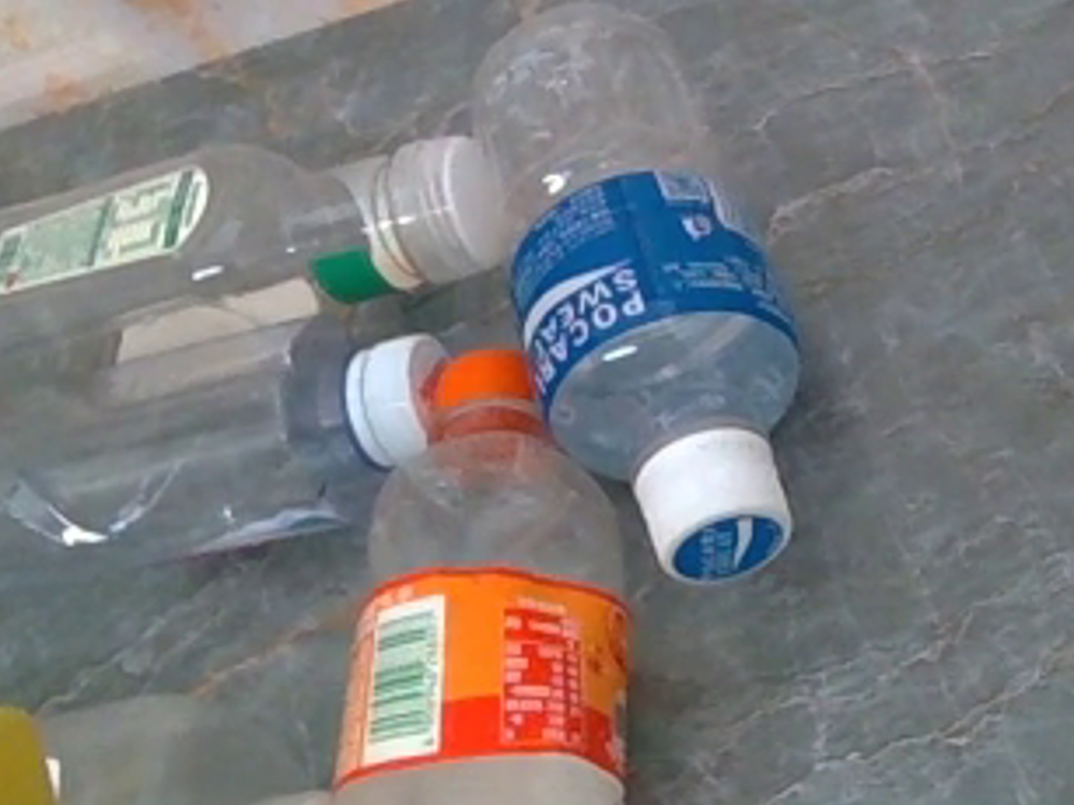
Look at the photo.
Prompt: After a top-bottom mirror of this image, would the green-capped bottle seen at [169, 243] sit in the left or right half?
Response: left

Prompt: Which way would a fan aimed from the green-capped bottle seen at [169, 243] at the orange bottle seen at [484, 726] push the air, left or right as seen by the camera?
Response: right

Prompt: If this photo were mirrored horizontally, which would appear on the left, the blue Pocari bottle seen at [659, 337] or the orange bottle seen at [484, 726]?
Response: the blue Pocari bottle

